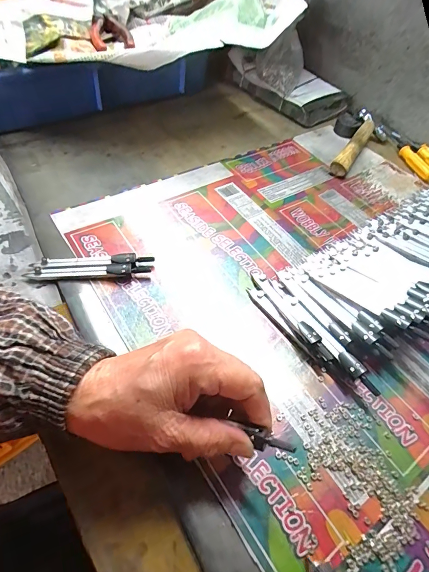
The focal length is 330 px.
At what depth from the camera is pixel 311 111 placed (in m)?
0.525

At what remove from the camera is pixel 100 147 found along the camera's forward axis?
445 millimetres

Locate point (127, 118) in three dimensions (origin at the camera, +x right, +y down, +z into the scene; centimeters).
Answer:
(-13.4, -25.8, 51.2)

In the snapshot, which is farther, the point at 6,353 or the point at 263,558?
the point at 263,558

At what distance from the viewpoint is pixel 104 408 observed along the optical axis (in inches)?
6.88

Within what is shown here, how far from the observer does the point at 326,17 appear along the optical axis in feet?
1.801

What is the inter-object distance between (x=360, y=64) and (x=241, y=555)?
0.655 meters

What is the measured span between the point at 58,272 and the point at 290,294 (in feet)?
0.732

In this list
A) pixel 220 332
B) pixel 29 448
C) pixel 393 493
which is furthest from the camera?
pixel 29 448

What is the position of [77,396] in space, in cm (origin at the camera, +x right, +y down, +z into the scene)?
(-7.3, 5.9, 17.7)

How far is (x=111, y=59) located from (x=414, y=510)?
0.518 metres

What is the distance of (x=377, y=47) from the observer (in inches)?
20.00

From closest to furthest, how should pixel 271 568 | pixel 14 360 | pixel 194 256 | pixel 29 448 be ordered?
1. pixel 14 360
2. pixel 271 568
3. pixel 194 256
4. pixel 29 448

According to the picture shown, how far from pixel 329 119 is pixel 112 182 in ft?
1.219

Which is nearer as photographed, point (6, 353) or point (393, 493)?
point (6, 353)

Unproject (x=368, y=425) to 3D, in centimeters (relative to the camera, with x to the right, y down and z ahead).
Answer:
(12.1, 11.0, 26.1)

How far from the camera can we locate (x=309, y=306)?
1.011 feet

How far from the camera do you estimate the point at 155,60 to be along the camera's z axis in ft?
1.246

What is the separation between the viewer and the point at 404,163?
0.492 m

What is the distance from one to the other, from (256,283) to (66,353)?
0.639ft

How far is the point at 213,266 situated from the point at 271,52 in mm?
419

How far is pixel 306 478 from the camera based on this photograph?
23.4 cm

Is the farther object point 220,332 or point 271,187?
point 271,187
